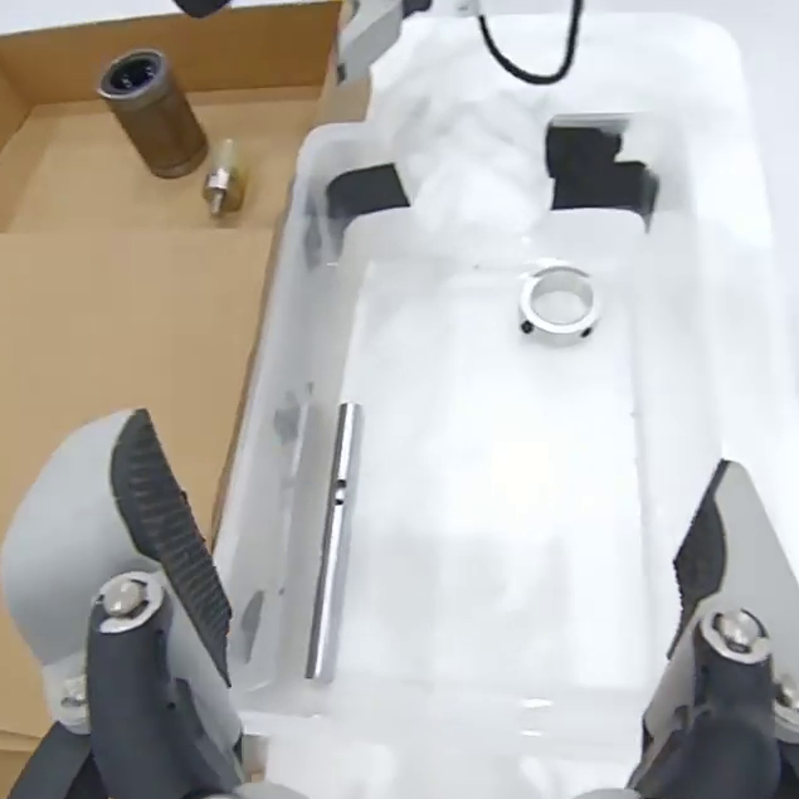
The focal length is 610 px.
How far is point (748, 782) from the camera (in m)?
0.07
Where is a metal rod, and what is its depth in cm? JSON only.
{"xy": [344, 464], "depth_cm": 33.7}
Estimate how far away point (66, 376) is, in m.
0.33
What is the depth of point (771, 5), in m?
1.43
